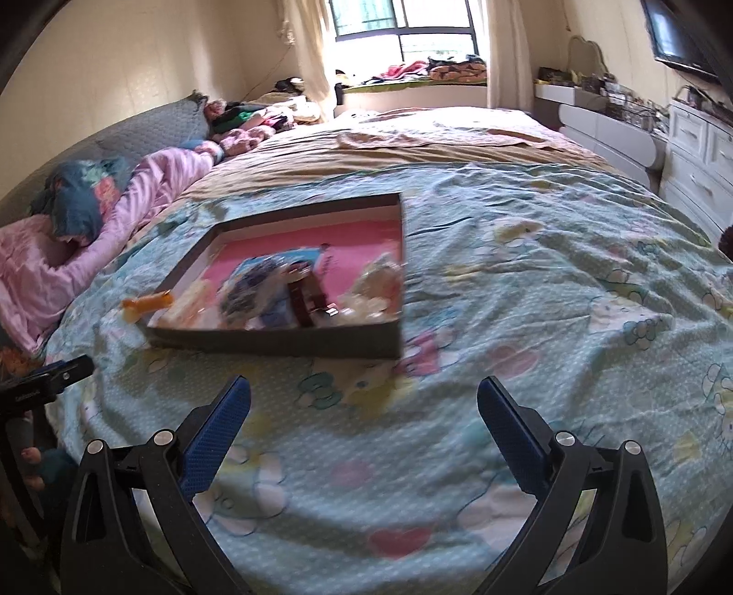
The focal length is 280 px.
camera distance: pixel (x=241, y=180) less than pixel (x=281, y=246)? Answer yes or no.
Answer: No
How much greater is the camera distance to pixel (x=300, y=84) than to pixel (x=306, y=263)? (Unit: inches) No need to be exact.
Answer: 72
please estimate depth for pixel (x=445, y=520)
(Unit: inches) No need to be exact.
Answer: 4
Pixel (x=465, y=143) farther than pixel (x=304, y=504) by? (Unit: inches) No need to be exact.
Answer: 20
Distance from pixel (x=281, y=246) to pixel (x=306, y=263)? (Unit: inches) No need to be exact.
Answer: 7
